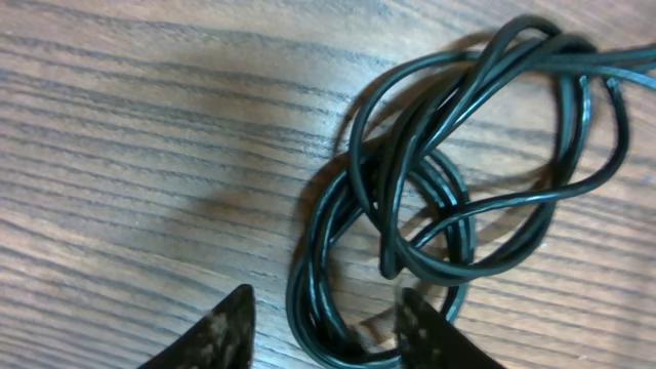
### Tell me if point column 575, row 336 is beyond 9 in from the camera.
no

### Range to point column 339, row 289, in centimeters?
13.6 cm

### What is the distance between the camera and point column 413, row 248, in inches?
4.5 in

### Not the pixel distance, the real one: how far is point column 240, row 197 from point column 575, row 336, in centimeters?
16.6 cm

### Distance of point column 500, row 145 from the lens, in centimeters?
13.8 cm

